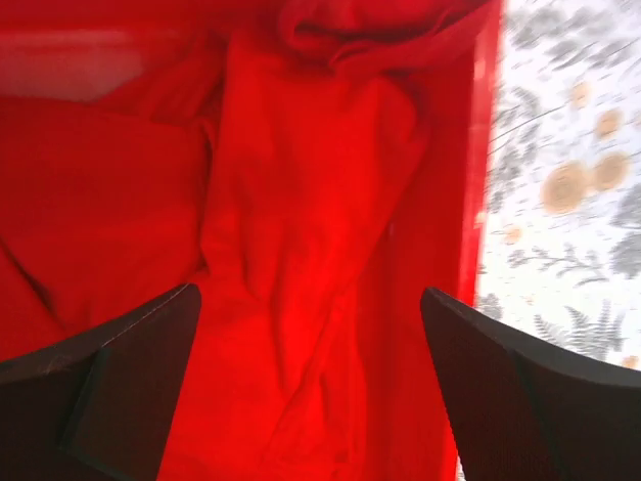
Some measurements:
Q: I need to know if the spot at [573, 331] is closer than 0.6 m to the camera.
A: yes
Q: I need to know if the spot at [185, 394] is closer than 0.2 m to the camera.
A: no
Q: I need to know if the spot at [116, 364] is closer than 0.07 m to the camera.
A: no
